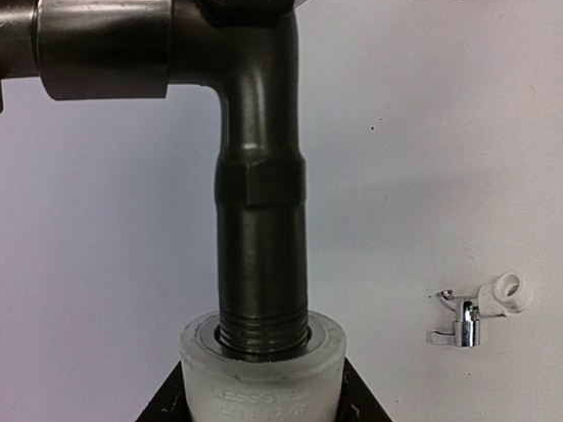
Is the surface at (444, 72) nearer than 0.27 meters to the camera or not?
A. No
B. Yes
A. No
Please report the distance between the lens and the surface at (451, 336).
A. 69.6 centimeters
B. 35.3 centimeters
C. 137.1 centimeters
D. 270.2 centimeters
B. 35.3 centimeters
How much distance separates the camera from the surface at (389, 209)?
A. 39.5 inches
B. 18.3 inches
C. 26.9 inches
B. 18.3 inches
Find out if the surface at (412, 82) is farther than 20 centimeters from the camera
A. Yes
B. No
A. Yes
